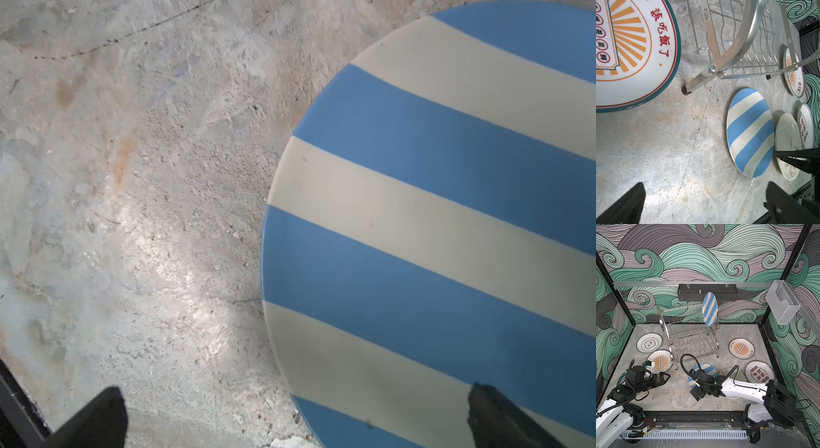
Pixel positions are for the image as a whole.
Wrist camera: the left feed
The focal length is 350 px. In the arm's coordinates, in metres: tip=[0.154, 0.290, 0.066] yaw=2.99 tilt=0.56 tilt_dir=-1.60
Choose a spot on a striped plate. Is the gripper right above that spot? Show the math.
Striped plate: pixel (537, 251)
Going straight down, the gripper lands at: (301, 348)
Offset right in the picture: about 0.100 m
Offset up in the picture: about 0.038 m
Picture right, in the arm's axes = (cos(yaw), sin(yaw)) = (cos(2.99), sin(2.99)) = (-0.989, 0.151)
Picture up, in the arm's axes = (-sin(yaw), cos(yaw)) = (-0.151, -0.989)
Move = offset right * picture right + offset up * picture up = 0.100 * (-0.989, 0.151) + 0.038 * (-0.151, -0.989) = (-0.105, -0.022) m
New position = tip + move = (0.154, 0.290) + (-0.105, -0.022) = (0.049, 0.268) m
Distance to move = sqrt((-0.105)^2 + (-0.022)^2) = 0.107 m
Lined up (within 0.02 m)? 0.107 >= 0.02, so no
